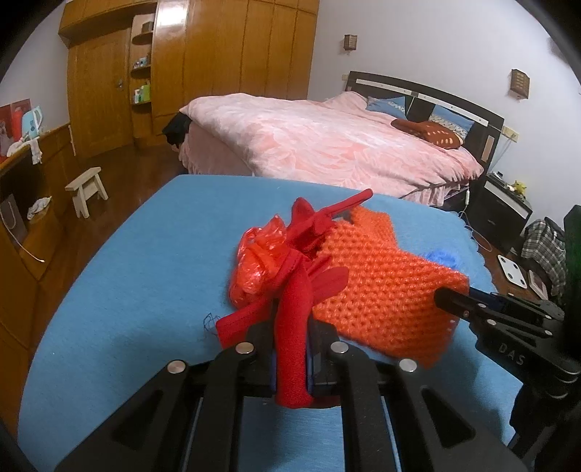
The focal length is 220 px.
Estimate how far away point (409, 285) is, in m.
0.17
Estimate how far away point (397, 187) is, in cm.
63.1
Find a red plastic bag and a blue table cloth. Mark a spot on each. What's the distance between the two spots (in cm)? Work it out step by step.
Red plastic bag: pixel (263, 249), depth ~ 18.2 cm
Blue table cloth: pixel (134, 312), depth ~ 16.7 cm
Gap in the image plane ~ 14.0 cm
Depth gap = 18.2 - 16.7 = 1.5 cm
Straight-line distance = sqrt(gap in the image plane**2 + depth gap**2) = sqrt(14.0**2 + 1.5**2) = 14.1 cm
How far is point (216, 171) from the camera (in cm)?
82.2
